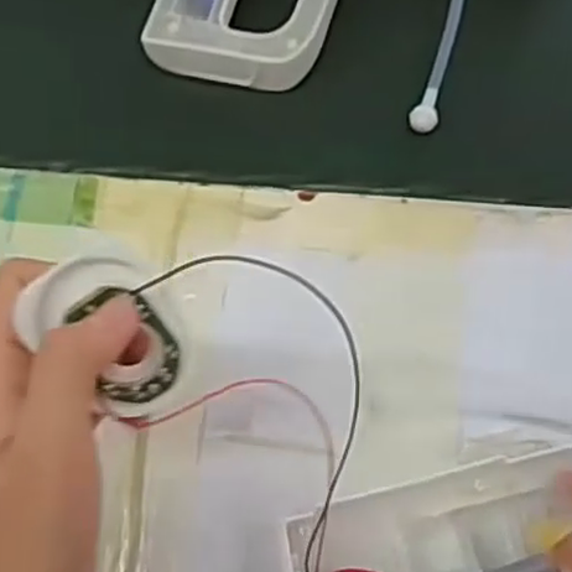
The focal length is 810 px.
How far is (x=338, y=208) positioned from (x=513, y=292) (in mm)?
95

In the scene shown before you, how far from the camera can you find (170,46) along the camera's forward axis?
443 mm

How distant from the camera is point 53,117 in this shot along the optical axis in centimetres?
75.5

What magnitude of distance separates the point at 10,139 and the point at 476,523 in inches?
22.45

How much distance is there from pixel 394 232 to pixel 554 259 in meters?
0.08

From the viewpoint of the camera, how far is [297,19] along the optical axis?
44.1 centimetres

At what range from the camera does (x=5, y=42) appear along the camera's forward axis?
72.5cm

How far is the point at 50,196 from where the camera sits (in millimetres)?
418

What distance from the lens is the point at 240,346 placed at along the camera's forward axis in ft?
1.26

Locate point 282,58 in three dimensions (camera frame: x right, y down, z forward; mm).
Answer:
(-2, -113, 437)

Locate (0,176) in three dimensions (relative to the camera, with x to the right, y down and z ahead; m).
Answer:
(-0.145, -0.053, 0.422)

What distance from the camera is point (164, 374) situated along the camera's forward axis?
0.27 meters

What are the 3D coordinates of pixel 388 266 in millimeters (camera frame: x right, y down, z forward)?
(49, -8, 399)

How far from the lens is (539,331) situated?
1.297 feet

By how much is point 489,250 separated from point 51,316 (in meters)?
0.23

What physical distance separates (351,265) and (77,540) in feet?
0.67

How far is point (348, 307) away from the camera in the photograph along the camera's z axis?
0.39 metres

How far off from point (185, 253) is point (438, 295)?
125mm
